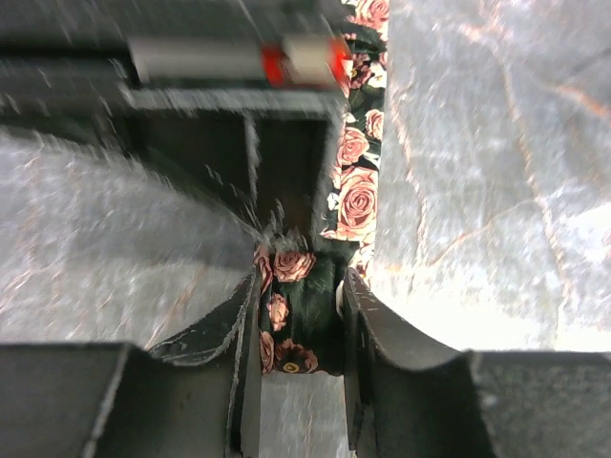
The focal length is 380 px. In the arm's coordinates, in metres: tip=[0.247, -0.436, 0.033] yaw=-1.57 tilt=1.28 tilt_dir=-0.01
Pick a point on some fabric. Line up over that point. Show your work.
Fabric: at (300, 322)
Where the gripper would land: (306, 277)
Gap right in the image ≈ -0.002 m
Gap up in the image ≈ -0.020 m
Image right, in the arm's axes = (cos(yaw), sin(yaw)) = (cos(-1.57), sin(-1.57)) = (0.001, -1.000)
Image up, in the arm's axes = (-sin(yaw), cos(yaw)) = (1.000, 0.001)
Move = gap right × image right + gap up × image up = -0.002 × (0.001, -1.000) + (-0.020) × (1.000, 0.001) = (-0.020, 0.002) m
Target = tip + move = (0.247, -0.436) + (-0.020, 0.002) = (0.227, -0.434) m
Distance to move = √((-0.020)² + 0.002²) = 0.02010 m
Lined up before the move (within 0.02 m)? 0.02010 ≥ 0.02, so no
